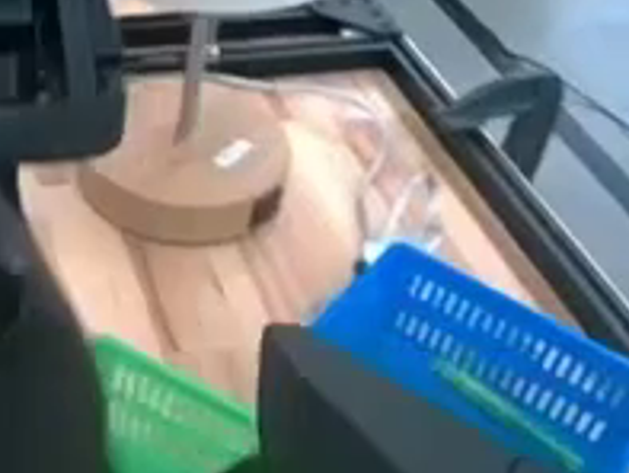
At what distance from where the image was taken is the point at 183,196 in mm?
639

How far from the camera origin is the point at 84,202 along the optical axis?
663 millimetres

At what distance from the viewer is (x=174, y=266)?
636 millimetres

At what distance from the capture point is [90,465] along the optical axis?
0.147m

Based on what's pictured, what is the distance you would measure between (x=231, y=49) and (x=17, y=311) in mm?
688

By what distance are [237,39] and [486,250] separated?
0.259m

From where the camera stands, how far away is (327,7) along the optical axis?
0.857 metres

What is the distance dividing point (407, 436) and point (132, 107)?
634mm

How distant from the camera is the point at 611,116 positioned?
247.4 cm

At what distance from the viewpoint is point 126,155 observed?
25.86 inches

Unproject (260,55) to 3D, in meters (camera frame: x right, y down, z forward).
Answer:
(-0.044, -0.138, 0.804)

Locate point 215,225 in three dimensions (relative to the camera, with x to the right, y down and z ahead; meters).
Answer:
(-0.063, -0.007, 0.650)

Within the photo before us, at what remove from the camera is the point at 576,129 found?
2409 millimetres

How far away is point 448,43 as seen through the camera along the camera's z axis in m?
2.601

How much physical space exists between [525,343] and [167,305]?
193 mm

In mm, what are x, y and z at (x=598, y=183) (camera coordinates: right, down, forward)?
(542, -109, 2281)
